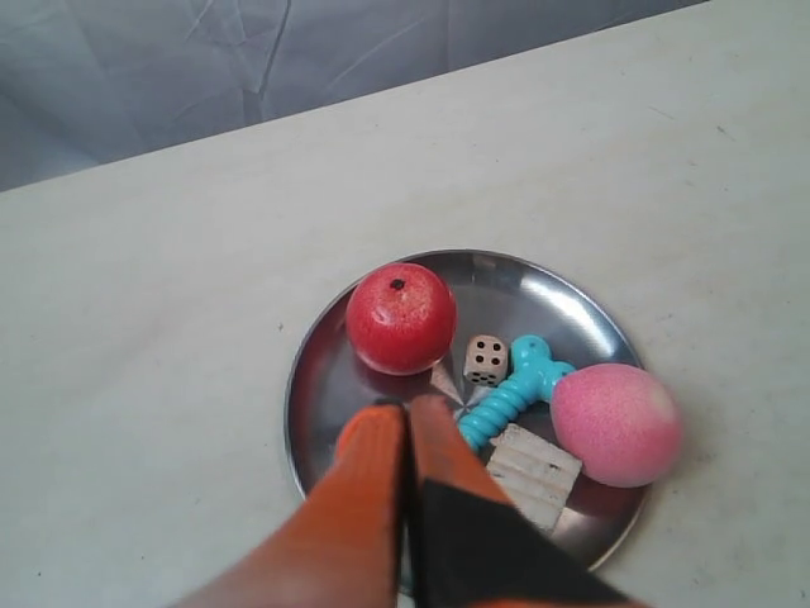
**Question:** For the plate located at (558, 284) to end up at the red ball, does it shift right or left?
**Answer:** Left.

**Question:** Quick one: the red ball narrower than 4 cm? Yes or no?
**Answer:** No.

